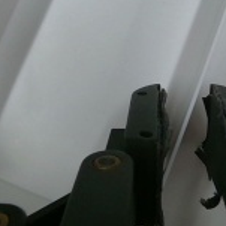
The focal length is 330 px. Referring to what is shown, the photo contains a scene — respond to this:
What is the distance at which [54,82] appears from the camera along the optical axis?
18.9 centimetres

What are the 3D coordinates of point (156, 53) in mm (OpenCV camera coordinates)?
(25, -34, 179)

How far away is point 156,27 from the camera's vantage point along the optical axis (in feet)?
0.591

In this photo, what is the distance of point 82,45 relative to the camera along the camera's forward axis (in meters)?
0.187

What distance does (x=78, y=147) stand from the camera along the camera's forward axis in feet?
0.604

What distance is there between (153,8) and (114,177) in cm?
13.6

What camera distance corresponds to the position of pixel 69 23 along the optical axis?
0.617ft

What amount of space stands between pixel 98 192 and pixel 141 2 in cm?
14.3

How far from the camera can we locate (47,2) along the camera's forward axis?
190 millimetres

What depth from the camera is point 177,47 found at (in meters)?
0.177

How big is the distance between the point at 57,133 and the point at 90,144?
0.020 meters

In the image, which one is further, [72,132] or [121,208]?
[72,132]

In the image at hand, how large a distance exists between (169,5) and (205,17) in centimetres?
2.2

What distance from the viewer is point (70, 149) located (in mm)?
185

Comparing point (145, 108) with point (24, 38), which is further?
point (24, 38)

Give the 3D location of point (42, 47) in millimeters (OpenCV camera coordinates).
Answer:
(-39, -38, 190)
